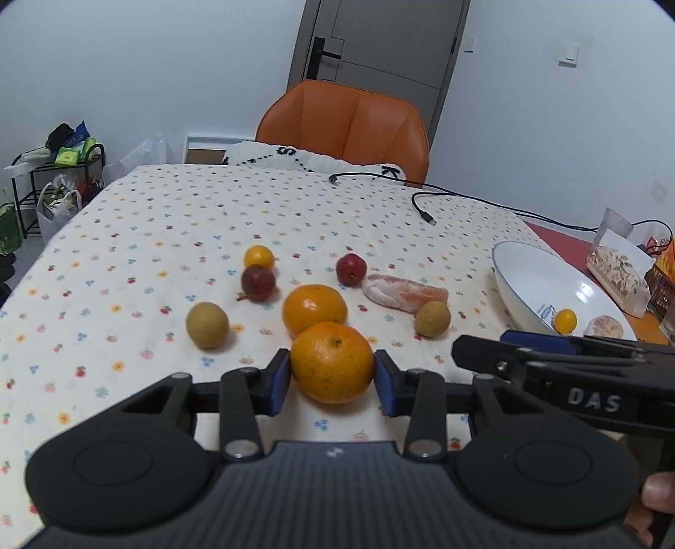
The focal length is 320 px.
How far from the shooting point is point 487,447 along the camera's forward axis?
2.17 inches

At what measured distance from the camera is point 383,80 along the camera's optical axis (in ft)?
4.70

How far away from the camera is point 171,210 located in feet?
0.99

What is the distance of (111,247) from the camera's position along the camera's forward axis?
22.6 centimetres

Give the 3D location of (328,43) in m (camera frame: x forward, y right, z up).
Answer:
(1.256, -0.032, 1.214)

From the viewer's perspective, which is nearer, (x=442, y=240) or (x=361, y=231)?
(x=361, y=231)

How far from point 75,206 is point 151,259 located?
1409 mm

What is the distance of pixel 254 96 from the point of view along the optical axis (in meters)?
1.38

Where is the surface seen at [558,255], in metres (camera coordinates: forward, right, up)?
(0.447, 0.393, 0.047)

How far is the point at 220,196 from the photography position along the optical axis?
35.0 centimetres

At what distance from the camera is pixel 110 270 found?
0.671 ft

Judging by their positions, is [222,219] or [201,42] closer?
[222,219]

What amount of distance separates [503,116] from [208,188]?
1351 mm

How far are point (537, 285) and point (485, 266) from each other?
0.07 m

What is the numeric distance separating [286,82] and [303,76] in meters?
0.09

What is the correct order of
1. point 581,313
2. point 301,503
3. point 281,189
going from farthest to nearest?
point 281,189, point 581,313, point 301,503

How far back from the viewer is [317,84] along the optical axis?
2.610 ft

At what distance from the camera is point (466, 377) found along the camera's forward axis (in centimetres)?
19.6

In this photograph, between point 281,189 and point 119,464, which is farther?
point 281,189

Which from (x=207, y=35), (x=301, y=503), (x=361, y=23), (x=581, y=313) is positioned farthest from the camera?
(x=361, y=23)

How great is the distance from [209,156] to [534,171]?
4.899 feet

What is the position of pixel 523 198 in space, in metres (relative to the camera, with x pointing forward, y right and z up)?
(1.065, 0.758, 0.336)

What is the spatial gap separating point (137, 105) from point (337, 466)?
184.1 centimetres
